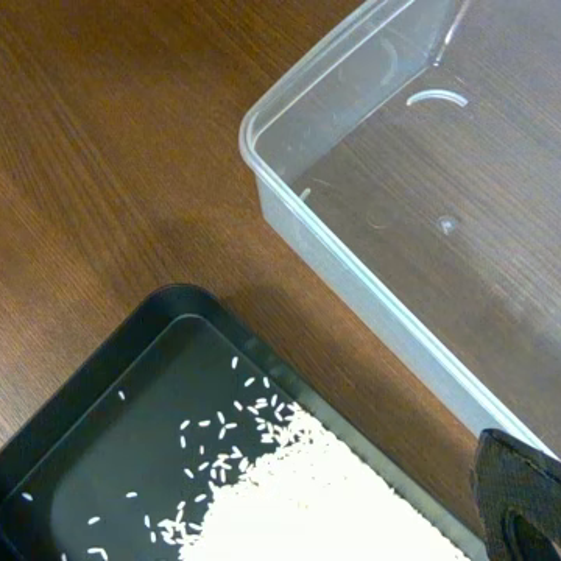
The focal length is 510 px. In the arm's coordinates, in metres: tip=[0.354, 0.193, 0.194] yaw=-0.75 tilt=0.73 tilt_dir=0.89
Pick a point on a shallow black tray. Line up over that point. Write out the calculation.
Shallow black tray: pixel (97, 449)
Spot straight below the gripper: (250, 433)
Gap right in the picture ≈ -0.087 m
Gap up in the picture ≈ -0.010 m
Picture right, in the arm's axes = (cos(yaw), sin(yaw)) = (cos(-0.75), sin(-0.75)) = (0.732, -0.682)
Picture up, in the arm's axes = (-sin(yaw), cos(yaw)) = (0.682, 0.732)
Move = gap right × picture right + gap up × picture up = -0.087 × (0.732, -0.682) + (-0.010) × (0.682, 0.732) = (-0.071, 0.052) m
Target = tip + move = (0.354, 0.193) + (-0.071, 0.052) = (0.283, 0.245) m
Length of the move = √((-0.071)² + 0.052²) = 0.088 m
Lined up already (within 0.02 m)? 0.088 ≥ 0.02, so no
